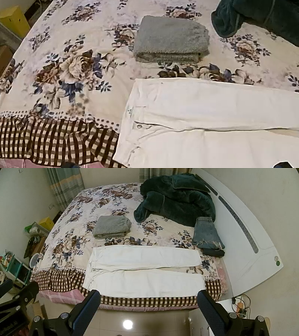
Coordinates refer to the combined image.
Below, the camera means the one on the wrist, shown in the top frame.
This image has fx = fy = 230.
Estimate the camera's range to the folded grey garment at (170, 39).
93.5 centimetres.
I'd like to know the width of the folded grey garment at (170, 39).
31.3 centimetres.
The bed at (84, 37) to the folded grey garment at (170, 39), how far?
45.5 centimetres.
